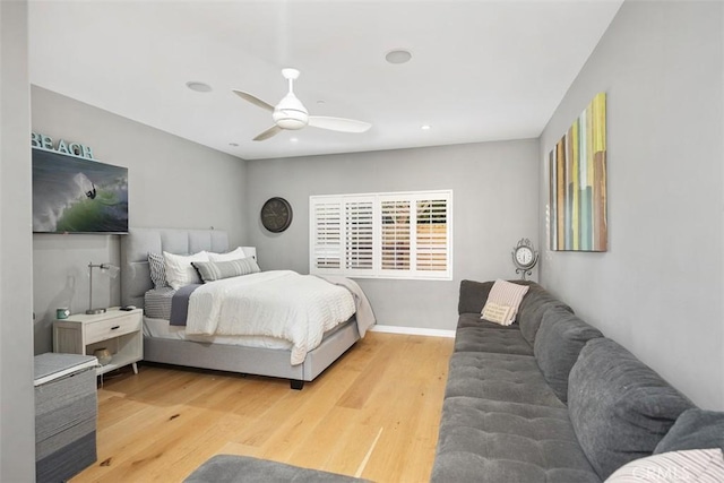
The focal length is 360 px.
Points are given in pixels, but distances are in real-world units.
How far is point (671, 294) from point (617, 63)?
52.3 inches

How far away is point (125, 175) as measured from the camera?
12.2 ft

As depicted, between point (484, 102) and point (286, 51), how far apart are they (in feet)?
6.29

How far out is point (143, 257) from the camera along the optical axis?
3.85 metres

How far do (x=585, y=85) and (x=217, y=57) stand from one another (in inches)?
103

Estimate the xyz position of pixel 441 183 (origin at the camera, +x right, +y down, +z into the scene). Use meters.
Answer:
(1.10, -0.80, 5.00)

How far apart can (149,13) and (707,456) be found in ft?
9.69

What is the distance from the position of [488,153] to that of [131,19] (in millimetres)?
4071

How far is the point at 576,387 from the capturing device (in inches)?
63.2

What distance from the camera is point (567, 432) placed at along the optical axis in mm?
1557

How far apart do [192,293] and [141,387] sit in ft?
3.07

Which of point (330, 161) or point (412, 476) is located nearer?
point (412, 476)

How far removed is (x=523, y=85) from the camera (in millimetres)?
3027

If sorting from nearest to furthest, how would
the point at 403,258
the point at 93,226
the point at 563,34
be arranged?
the point at 563,34 → the point at 93,226 → the point at 403,258

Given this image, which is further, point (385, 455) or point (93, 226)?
point (93, 226)

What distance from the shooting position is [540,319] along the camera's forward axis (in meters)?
2.68

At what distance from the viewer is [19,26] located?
1676 mm

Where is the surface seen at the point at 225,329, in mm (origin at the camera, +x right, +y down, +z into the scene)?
(-1276, 826, 3381)

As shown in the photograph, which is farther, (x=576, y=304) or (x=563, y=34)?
(x=576, y=304)

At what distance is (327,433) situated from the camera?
8.30 ft

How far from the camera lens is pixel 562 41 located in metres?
2.34

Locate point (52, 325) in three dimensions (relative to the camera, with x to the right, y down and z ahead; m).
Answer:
(-2.62, 0.71, 3.06)

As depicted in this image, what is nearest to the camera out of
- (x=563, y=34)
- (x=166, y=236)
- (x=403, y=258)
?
(x=563, y=34)
